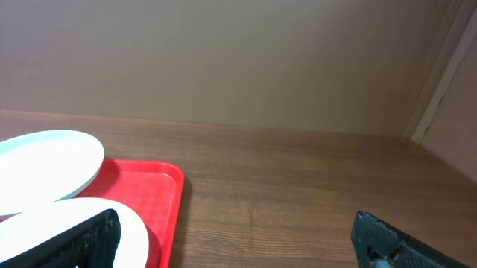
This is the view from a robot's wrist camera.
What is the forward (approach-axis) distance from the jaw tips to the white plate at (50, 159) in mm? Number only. 271
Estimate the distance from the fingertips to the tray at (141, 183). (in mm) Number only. 333
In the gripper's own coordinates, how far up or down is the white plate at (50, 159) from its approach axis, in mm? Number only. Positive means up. -135
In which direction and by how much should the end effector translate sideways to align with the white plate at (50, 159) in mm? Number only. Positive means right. -312
